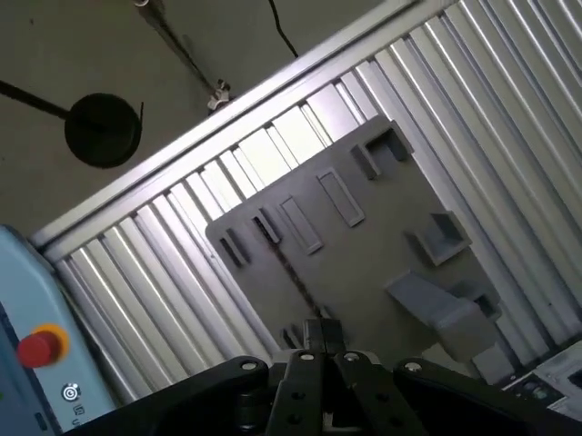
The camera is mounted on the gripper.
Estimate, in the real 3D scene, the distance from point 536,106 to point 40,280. approximately 493 mm
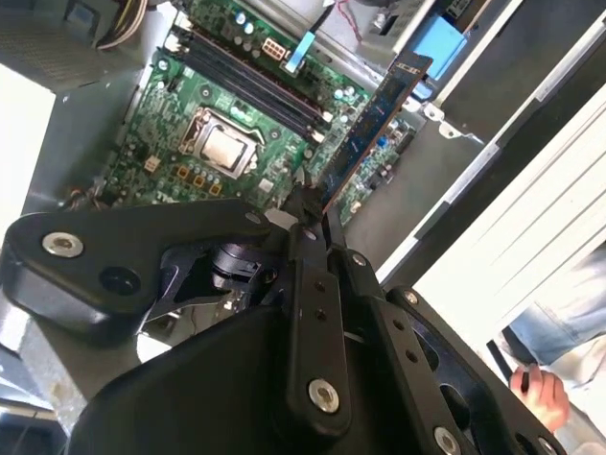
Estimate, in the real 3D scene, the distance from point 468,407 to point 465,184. approximately 177 mm
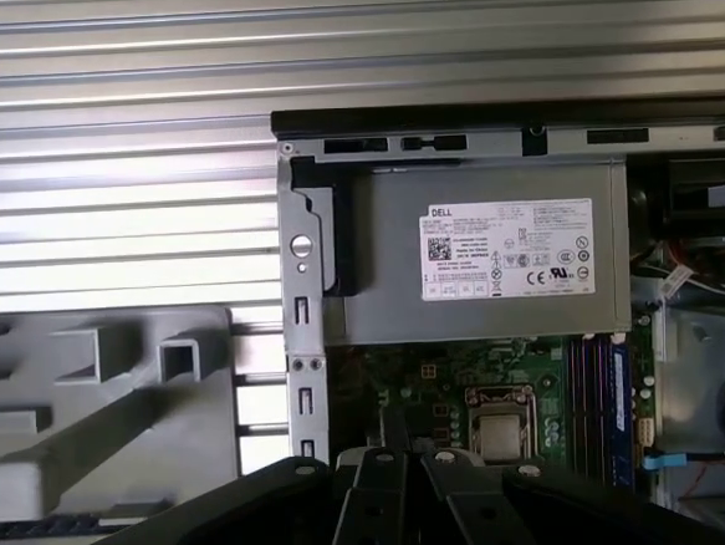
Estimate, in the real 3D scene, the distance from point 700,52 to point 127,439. approximately 506 mm
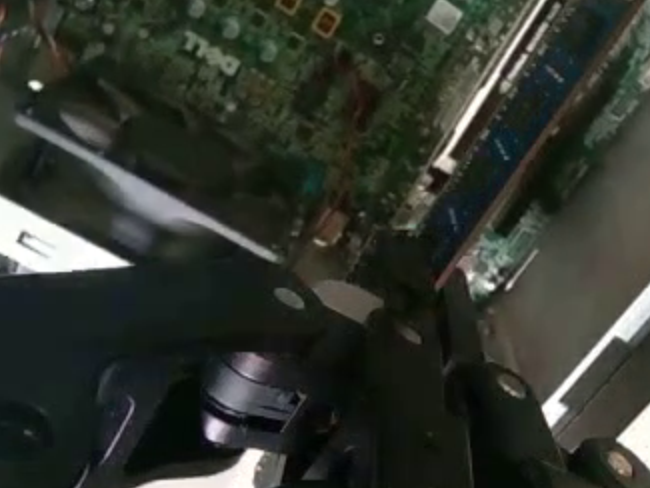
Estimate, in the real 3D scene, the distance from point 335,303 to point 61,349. approximately 50 mm
